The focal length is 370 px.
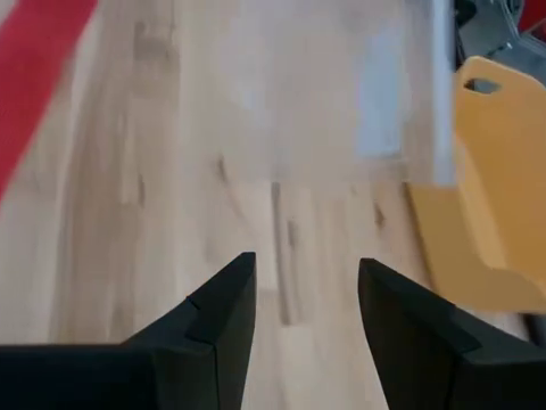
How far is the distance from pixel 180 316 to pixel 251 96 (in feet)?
1.141

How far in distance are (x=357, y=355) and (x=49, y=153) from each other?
31.1 cm

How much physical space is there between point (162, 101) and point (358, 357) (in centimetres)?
29.6

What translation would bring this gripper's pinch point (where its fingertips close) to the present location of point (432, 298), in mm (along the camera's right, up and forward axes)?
(22, 0, -33)

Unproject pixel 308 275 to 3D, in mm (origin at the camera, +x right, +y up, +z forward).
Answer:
(34, -66, 343)

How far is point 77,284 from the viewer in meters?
0.255

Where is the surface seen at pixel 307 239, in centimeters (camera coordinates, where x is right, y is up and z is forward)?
(3.4, -3.4, 35.7)

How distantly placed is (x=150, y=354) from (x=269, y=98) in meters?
0.384

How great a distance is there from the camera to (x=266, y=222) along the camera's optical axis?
1.123 ft

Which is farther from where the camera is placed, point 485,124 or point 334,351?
point 485,124

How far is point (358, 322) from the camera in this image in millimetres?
351

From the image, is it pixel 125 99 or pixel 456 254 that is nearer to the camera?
pixel 125 99

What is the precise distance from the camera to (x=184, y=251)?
29.7 centimetres

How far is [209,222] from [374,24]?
42.0 cm

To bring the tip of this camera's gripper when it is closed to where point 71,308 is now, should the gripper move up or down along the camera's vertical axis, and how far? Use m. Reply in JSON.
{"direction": "down", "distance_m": 0.051}

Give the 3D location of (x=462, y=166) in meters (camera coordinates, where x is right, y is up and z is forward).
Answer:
(0.270, 0.054, 0.520)

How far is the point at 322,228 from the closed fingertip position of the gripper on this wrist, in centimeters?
26.4

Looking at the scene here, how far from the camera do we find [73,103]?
0.975ft

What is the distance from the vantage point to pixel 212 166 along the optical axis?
13.23 inches

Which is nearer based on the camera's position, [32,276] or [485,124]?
[32,276]

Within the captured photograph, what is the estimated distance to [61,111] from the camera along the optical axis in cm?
29.1

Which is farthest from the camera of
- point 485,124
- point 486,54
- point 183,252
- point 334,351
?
point 486,54

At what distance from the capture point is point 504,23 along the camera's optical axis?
2690 mm

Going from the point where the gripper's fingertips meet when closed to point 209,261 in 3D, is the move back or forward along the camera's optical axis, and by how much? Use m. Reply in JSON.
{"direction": "forward", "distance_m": 0.196}

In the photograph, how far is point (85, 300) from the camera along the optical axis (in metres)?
0.254

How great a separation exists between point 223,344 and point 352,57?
498 millimetres

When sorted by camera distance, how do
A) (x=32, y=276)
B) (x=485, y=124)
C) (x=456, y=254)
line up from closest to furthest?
(x=32, y=276)
(x=456, y=254)
(x=485, y=124)
